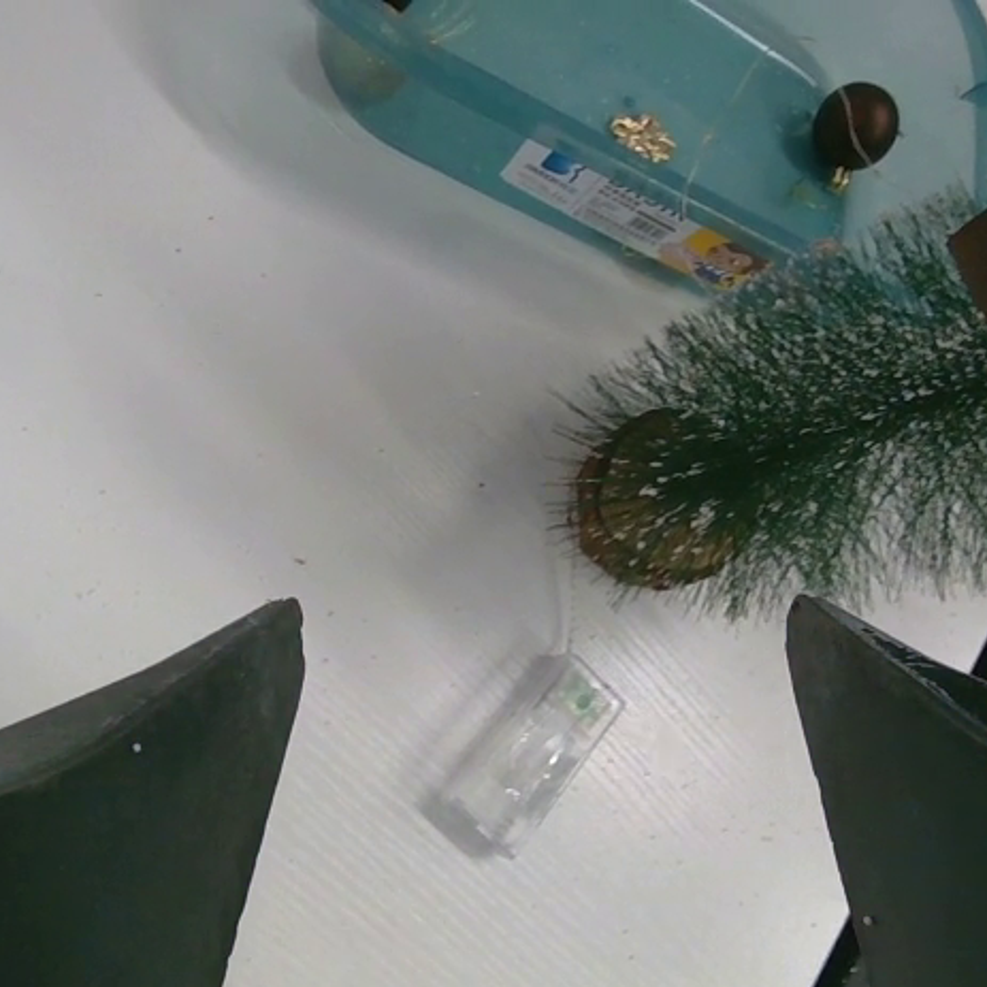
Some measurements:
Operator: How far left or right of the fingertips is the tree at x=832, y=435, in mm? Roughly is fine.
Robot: Right 90 mm
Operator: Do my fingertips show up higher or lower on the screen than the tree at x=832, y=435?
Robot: Lower
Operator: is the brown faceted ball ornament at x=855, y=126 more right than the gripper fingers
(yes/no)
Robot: Yes
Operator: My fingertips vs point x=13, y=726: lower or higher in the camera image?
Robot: Higher
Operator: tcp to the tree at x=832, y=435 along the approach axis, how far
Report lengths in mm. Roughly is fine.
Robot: 104 mm
